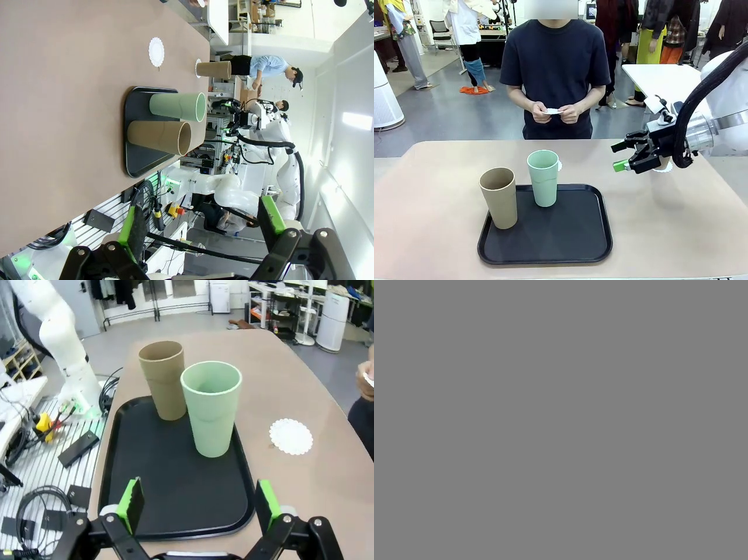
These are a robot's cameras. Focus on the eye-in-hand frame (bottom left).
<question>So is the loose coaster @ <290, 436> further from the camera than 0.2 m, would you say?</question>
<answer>yes</answer>
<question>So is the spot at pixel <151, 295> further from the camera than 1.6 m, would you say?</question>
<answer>yes</answer>
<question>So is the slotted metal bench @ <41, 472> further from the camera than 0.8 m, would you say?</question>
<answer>no</answer>
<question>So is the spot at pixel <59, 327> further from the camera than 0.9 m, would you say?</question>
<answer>no</answer>
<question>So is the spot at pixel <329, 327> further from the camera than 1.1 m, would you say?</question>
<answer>yes</answer>
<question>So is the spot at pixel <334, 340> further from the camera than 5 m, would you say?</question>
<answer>no</answer>
